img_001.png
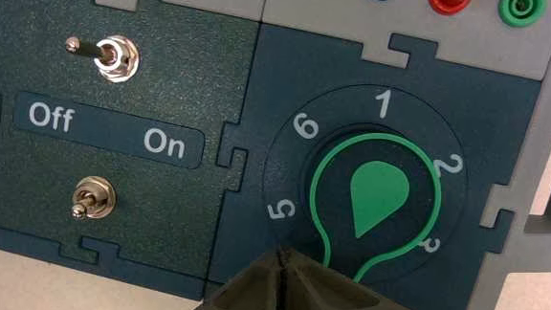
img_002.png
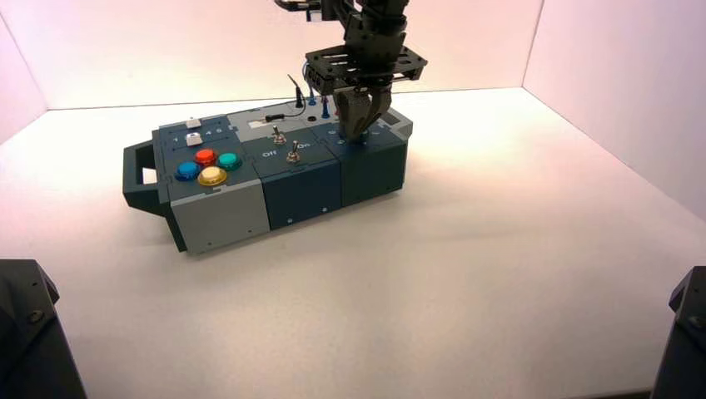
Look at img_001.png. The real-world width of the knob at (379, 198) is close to 4.1 centimetres.
